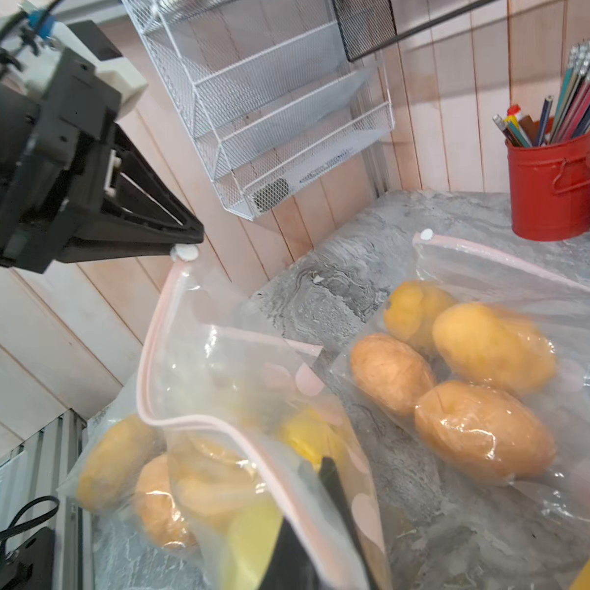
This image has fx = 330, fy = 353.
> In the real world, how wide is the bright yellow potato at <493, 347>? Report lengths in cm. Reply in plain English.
About 5.7cm, judging by the image.
